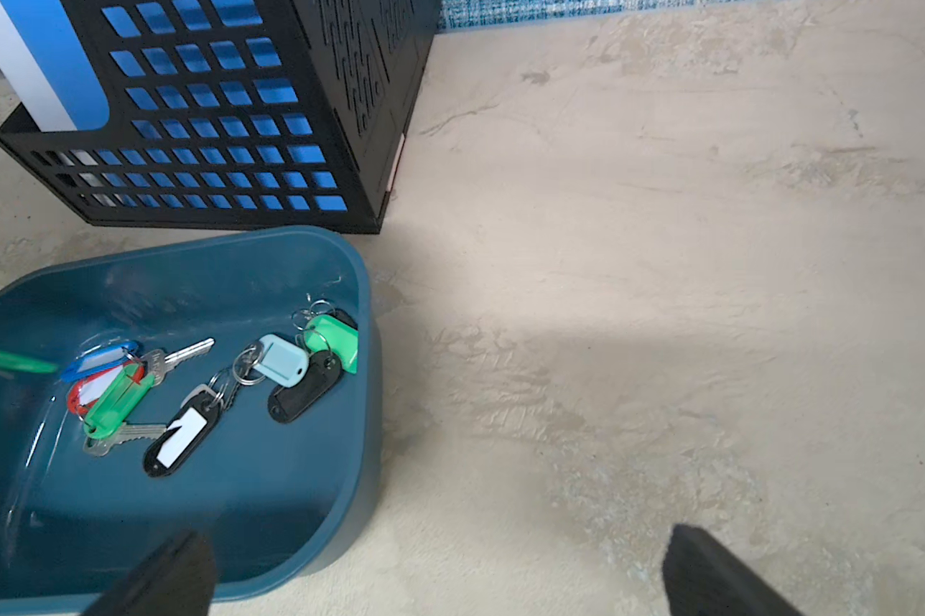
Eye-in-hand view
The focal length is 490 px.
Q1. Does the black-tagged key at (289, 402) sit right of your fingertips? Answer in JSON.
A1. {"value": false}

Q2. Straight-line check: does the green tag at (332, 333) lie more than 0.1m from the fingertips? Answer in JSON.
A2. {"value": true}

